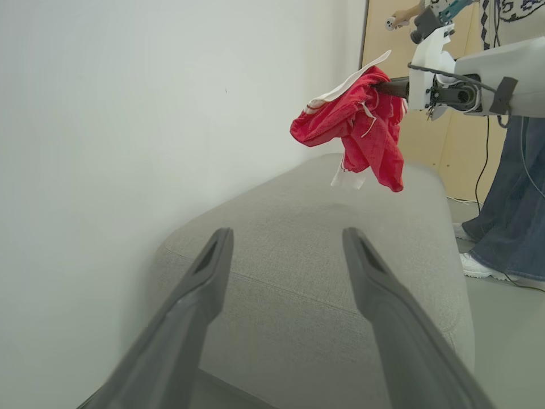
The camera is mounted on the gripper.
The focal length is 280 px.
### Distance from camera to the surface at <370, 32> minus distance to the surface at <62, 376>: what is it?
[a] 210.5cm
[b] 97.1cm
b

### If I'm looking through this camera, how far away is the surface at <187, 92>?
[a] 35.0cm
[b] 56.1cm
[c] 21.8cm
b

### How much is the distance from the surface at <187, 92> to the surface at <296, 327>?
[a] 81.8cm
[b] 47.7cm
b

